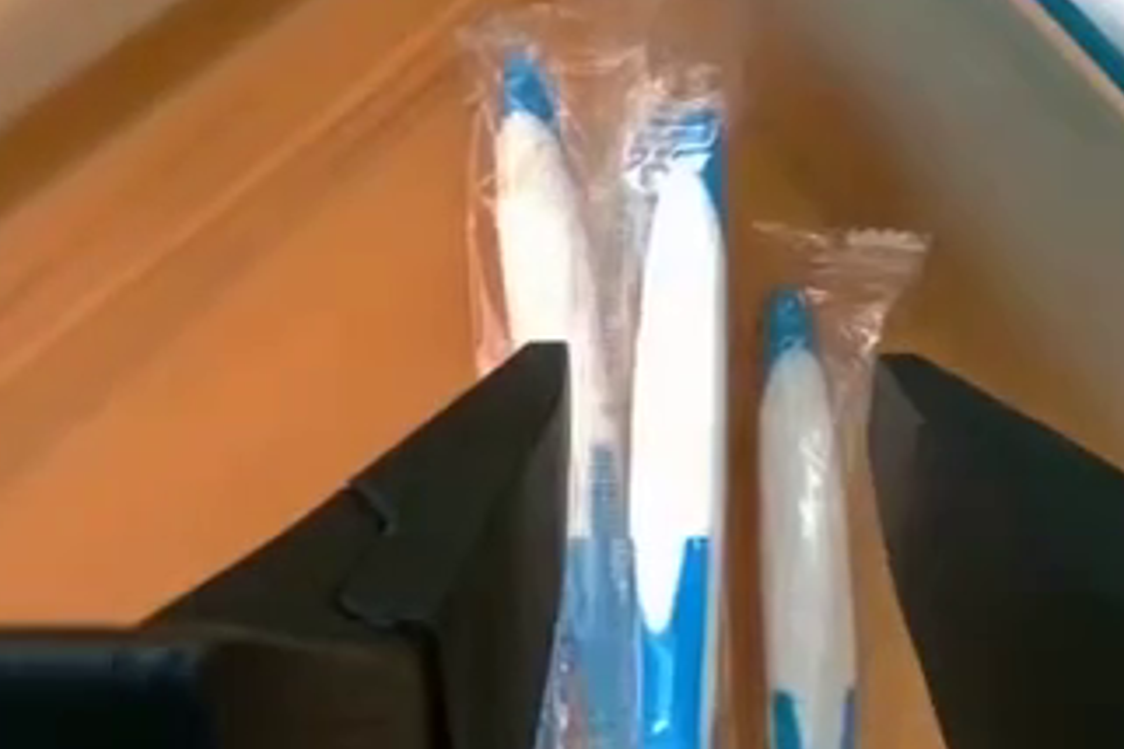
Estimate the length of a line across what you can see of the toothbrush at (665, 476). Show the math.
Real size ≈ 1.1 cm
Endpoints: (632, 476), (723, 476)
Size in pixels = 723 − 632 = 91 px
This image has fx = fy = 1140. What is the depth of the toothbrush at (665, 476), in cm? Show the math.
Distance = focal length × real size ÷ size in pixels = 1140 × 1.1 ÷ 91 = 13.8 cm
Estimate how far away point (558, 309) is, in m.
0.145
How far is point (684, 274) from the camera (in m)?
0.145
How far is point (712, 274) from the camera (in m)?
0.145
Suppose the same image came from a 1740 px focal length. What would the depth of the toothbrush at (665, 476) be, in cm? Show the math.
Distance = focal length × real size ÷ size in pixels = 1740 × 1.1 ÷ 91 = 21.0 cm
